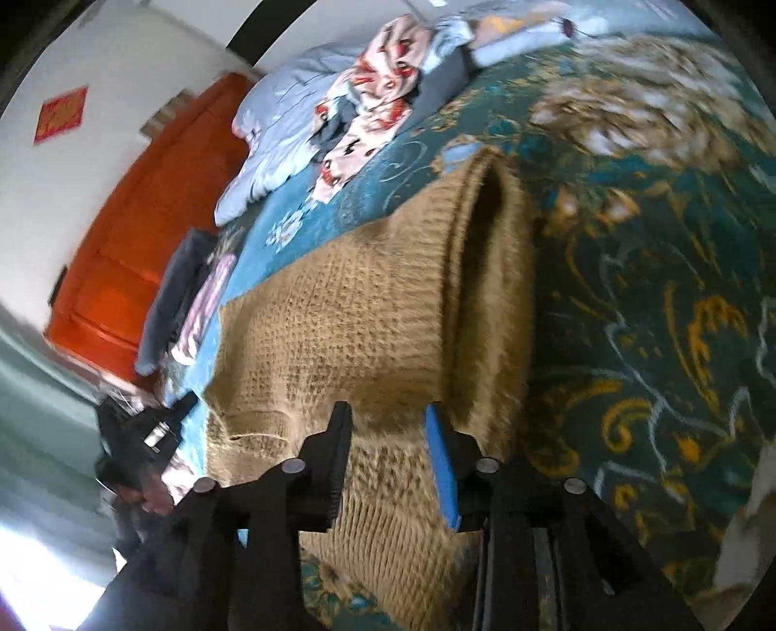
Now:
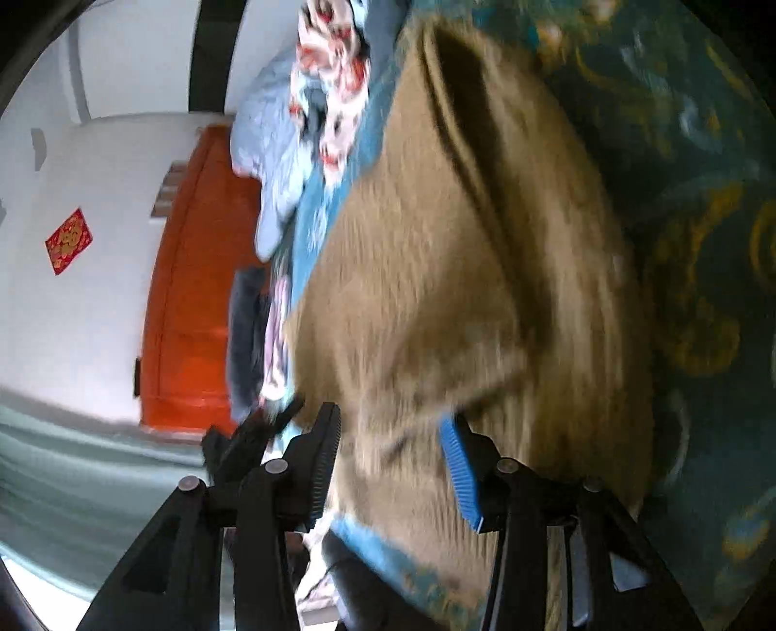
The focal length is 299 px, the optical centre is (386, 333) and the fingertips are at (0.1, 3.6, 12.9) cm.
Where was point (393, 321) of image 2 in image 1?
[347, 369]
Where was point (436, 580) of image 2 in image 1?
[316, 572]
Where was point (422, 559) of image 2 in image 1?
[307, 551]
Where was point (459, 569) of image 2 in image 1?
[340, 563]
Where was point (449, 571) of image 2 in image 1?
[331, 564]
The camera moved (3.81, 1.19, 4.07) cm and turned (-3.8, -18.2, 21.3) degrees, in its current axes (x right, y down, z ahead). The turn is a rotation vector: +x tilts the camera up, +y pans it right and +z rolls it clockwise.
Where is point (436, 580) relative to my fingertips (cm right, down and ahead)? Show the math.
Match in image 1: (316, 572)
Lens distortion: too large to triangulate
Depth ≈ 14.4 cm
Right of the camera ≈ 3.2 cm
Down from the camera ≈ 16.3 cm
Offset = (right, down, depth) - fingertips = (3.2, 16.3, 14.4) - (0.1, 3.6, 12.9) = (3.1, 12.7, 1.5) cm
Between the fingers? no
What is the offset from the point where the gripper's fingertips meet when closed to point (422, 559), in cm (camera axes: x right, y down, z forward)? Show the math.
Match in image 1: (307, 551)
Lens distortion: too large to triangulate
Depth ≈ 15.6 cm
Right of the camera ≈ 2.4 cm
Down from the camera ≈ 15.1 cm
Offset = (right, down, depth) - fingertips = (2.4, 15.1, 15.6) - (0.1, 3.6, 12.9) = (2.3, 11.5, 2.7) cm
Between the fingers? no
